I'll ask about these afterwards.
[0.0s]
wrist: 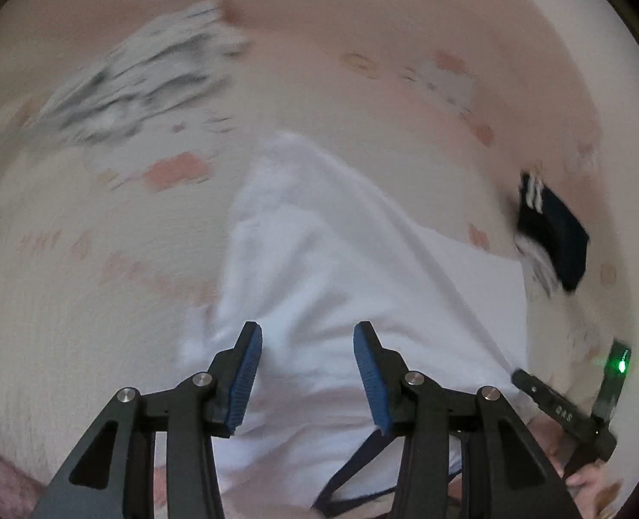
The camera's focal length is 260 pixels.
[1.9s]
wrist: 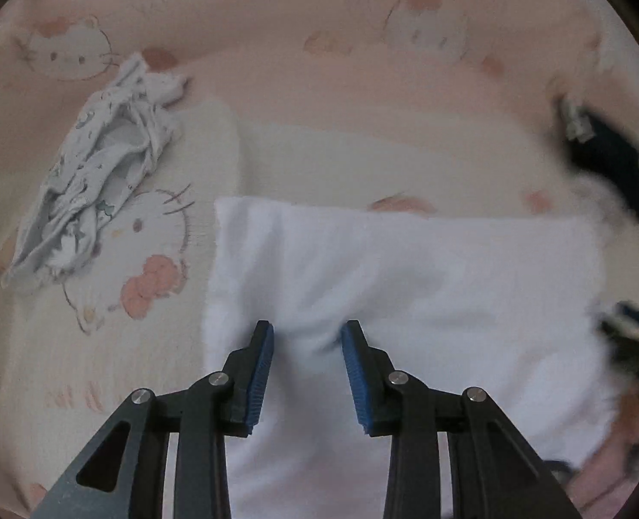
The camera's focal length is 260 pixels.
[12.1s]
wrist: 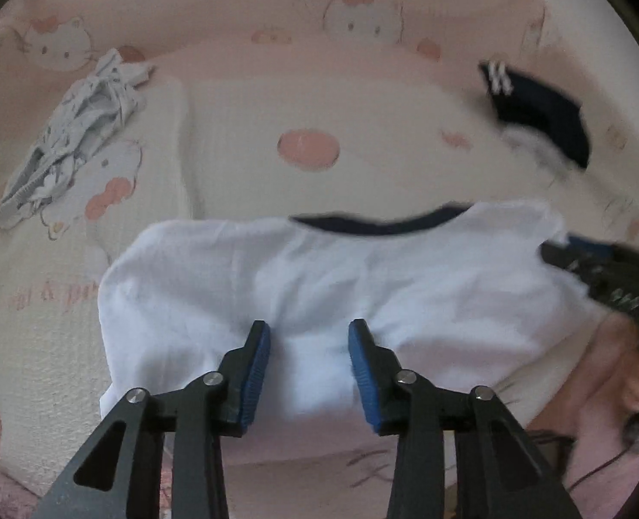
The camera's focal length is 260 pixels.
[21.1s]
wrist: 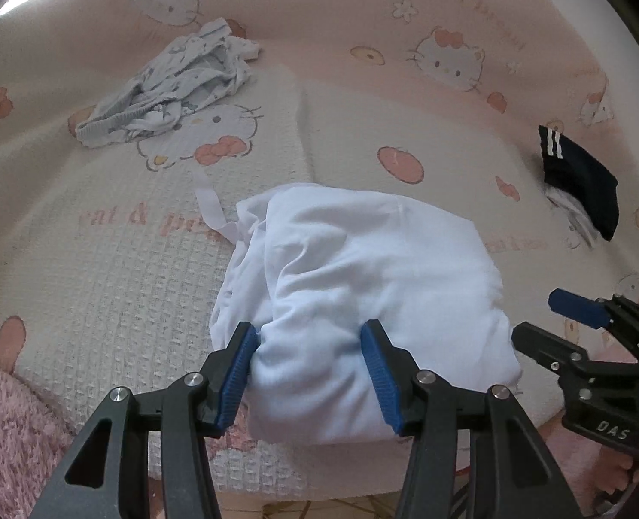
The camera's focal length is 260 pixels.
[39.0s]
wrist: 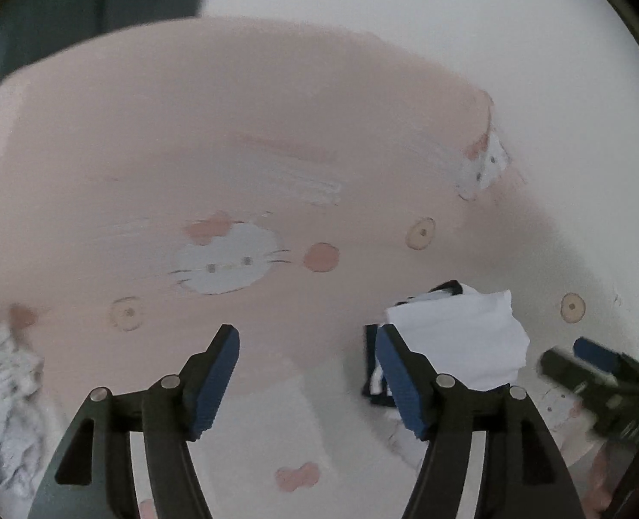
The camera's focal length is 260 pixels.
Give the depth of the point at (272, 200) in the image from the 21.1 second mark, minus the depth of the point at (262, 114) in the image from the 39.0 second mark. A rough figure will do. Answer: -0.17 m.
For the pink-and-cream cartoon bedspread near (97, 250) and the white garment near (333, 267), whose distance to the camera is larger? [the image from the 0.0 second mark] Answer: The white garment.
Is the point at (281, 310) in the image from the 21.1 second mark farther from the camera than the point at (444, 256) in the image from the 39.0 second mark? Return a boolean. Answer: False
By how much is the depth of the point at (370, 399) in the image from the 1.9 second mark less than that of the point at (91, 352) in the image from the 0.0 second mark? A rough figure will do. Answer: 0.04 m.
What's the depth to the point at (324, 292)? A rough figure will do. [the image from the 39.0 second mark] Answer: 0.52 m.
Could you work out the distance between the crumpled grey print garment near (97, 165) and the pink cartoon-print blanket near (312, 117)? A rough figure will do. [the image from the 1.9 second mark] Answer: 0.22 m.
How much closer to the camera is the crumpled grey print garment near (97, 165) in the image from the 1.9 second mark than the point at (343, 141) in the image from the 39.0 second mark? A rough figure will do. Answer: 0.20 m.
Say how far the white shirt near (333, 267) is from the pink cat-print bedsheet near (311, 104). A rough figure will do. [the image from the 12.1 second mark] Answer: 0.22 m.
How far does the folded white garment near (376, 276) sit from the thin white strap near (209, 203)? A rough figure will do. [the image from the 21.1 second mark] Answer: 0.15 m.
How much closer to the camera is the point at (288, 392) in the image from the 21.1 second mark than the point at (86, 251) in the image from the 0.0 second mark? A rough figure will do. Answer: 0.04 m.
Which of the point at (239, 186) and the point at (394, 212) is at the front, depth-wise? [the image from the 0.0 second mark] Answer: The point at (239, 186).
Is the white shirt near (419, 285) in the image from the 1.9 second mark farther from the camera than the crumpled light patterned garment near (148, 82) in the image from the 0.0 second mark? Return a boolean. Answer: False
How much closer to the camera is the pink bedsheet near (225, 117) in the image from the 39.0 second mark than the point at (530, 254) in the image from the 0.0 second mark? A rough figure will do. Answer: 0.11 m.
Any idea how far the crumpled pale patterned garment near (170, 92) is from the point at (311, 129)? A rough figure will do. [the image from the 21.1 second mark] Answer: 0.18 m.
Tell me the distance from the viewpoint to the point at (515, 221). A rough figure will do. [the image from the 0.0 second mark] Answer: 0.42 m.
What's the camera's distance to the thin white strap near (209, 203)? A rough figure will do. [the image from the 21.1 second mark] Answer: 0.20 m.
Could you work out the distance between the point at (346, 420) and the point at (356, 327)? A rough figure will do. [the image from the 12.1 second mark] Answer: 0.04 m.
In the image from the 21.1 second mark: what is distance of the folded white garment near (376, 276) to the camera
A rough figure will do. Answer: 0.11 m.
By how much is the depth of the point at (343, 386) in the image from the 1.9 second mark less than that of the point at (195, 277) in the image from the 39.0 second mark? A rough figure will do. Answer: 0.27 m.
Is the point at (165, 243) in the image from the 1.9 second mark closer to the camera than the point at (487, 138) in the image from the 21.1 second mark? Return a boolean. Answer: True
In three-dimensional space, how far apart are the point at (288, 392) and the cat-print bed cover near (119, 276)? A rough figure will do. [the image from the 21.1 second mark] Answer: 0.16 m.
